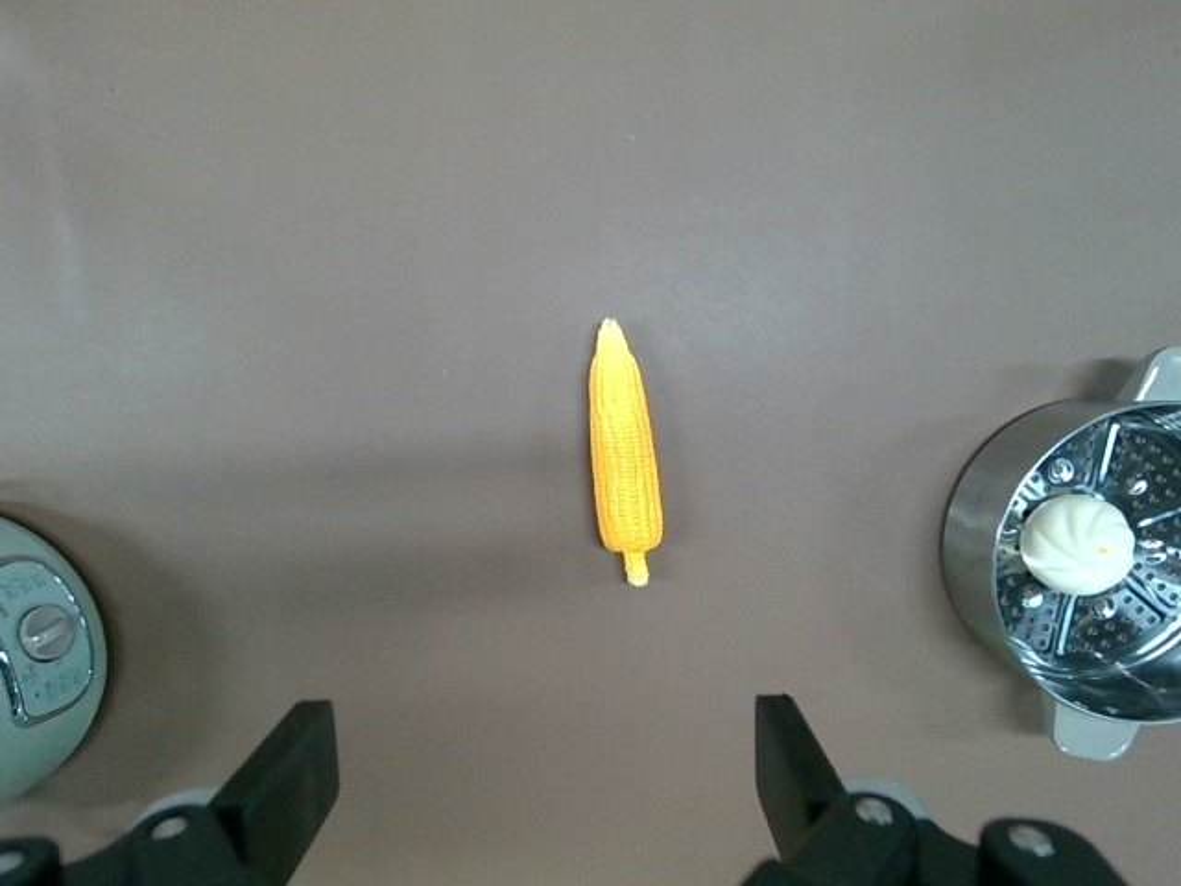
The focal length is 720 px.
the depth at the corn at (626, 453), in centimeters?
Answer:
Approximately 54 cm.
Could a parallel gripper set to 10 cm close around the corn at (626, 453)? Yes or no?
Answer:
Yes.
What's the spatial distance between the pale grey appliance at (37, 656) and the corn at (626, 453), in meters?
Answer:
Estimated: 0.45 m.
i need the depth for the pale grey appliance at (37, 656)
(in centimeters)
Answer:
Its depth is about 51 cm.
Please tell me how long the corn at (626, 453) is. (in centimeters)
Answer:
It comes to about 21 cm.
